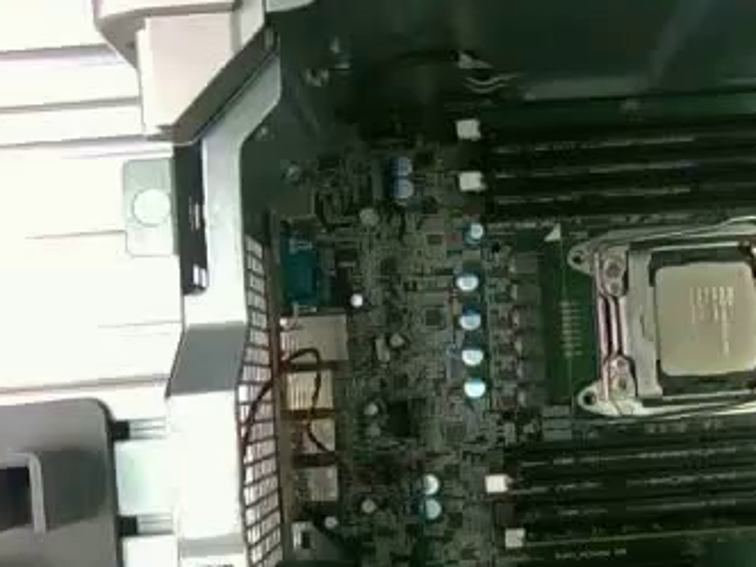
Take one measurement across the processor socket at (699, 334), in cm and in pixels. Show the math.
Real size ~ 7.2 cm
Edge pixels: (694, 228), (703, 410)
Apparent size = sqrt((703 - 694)**2 + (410 - 228)**2) = 182 px
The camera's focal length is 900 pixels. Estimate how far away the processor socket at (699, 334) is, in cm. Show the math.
Distance from the camera = focal length * real size / apparent size = 900 * 7.2 / 182 = 35.6 cm
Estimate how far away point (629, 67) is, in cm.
33.8
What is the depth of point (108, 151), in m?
0.38
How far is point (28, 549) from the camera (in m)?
0.36
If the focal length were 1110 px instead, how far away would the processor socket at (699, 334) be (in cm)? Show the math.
Distance from the camera = focal length * real size / apparent size = 1110 * 7.2 / 182 = 43.9 cm
